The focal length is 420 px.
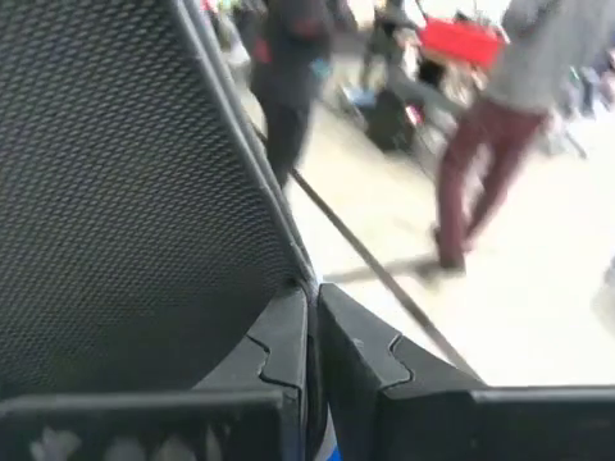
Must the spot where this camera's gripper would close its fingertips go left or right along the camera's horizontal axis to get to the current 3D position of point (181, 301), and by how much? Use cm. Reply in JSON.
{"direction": "left", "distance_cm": 3.8}

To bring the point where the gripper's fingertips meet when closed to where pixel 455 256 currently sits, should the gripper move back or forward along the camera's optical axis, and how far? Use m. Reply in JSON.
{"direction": "forward", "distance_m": 2.287}

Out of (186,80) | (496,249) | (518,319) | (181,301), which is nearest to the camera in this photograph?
(186,80)

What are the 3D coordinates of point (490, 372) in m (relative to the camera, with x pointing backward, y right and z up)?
(-1.883, 0.798, -0.622)

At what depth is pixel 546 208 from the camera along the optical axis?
337.7 cm

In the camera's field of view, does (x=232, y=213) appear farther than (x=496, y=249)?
No

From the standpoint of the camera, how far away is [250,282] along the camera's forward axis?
11.2cm

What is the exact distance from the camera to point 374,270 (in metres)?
2.364

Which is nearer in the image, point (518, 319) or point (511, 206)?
point (518, 319)

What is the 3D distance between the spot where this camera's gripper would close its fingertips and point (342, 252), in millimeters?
2359

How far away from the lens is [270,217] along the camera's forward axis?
104 mm

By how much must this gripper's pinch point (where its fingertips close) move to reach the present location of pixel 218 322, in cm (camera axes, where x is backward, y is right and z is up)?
(-0.7, -2.9, -0.8)

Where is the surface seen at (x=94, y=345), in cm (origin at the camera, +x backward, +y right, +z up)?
(-11.5, -6.1, -3.3)

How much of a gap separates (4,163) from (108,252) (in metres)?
0.031

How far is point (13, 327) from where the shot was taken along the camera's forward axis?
0.362ft

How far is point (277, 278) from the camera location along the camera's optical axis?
0.368 ft

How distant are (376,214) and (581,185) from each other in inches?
89.02

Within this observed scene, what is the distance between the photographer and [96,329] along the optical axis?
0.113 metres

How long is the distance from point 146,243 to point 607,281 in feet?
10.408

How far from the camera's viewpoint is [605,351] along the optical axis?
211.9 centimetres

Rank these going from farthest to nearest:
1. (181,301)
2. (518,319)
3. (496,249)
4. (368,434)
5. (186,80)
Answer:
(496,249) → (518,319) → (181,301) → (186,80) → (368,434)

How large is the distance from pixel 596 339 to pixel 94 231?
103.26 inches

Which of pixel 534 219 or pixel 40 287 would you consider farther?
pixel 534 219

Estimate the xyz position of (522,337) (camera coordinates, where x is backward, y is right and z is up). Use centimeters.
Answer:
(-210.3, 104.4, -52.3)

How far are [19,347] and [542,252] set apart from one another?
3.143 m

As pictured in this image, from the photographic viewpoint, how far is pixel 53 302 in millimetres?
108

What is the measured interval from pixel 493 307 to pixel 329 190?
1.347 m
